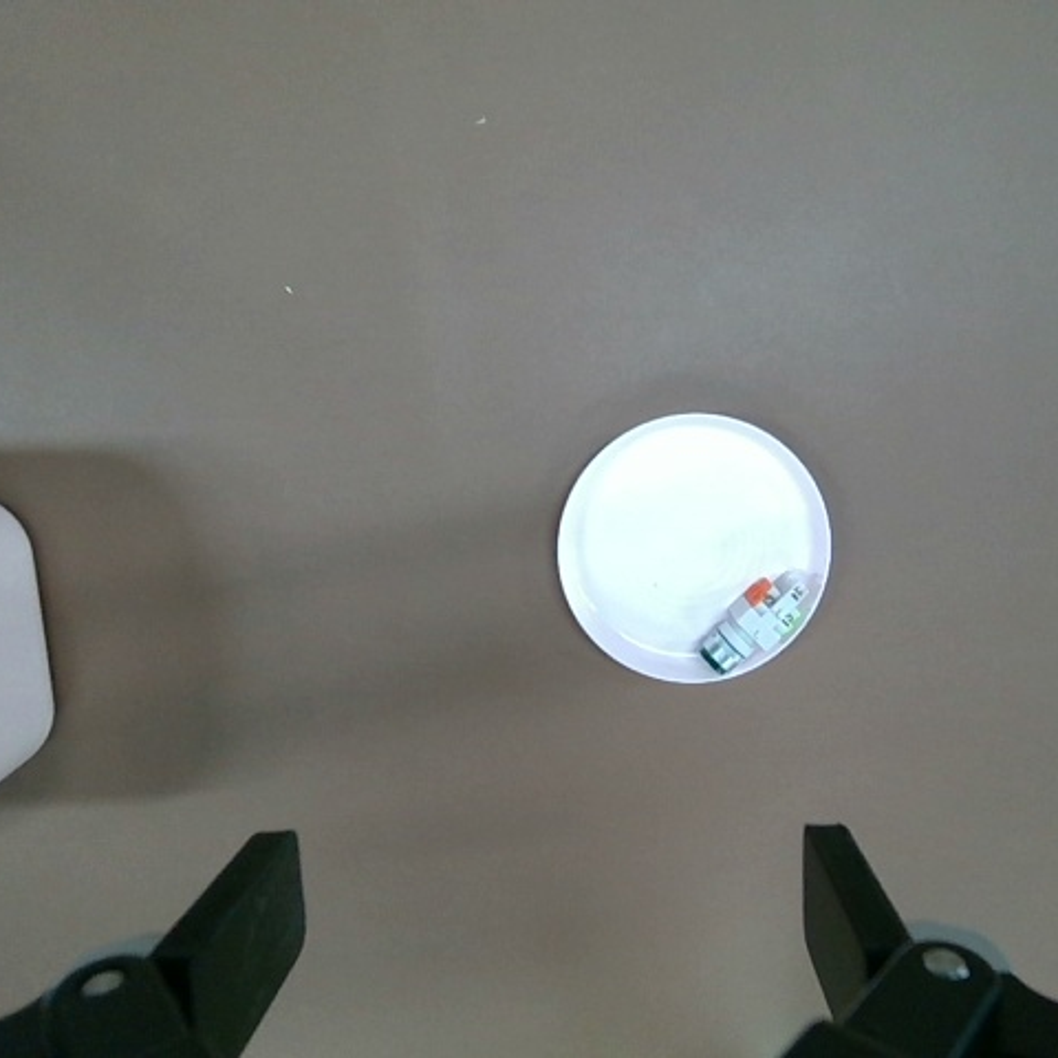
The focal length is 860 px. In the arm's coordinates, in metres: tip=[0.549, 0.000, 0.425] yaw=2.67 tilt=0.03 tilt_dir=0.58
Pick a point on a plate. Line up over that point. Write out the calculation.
Plate: at (695, 508)
Going straight down, the gripper lands at: (598, 528)
Gap right in the picture ≈ 0.067 m
Gap up in the picture ≈ 0.014 m
Picture right, in the arm's axes = (cos(yaw), sin(yaw)) = (cos(2.67), sin(2.67)) = (-0.891, 0.454)
Picture up, in the arm's axes = (-sin(yaw), cos(yaw)) = (-0.454, -0.891)
Move = gap right × picture right + gap up × picture up = 0.067 × (-0.891, 0.454) + 0.014 × (-0.454, -0.891) = (-0.066, 0.018) m
New position = tip + move = (0.549, 0.000) + (-0.066, 0.018) = (0.483, 0.018) m
Length of the move = √((-0.066)² + 0.018²) = 0.068 m
Lined up before the move (within 0.02 m)? 0.068 ≥ 0.02, so no
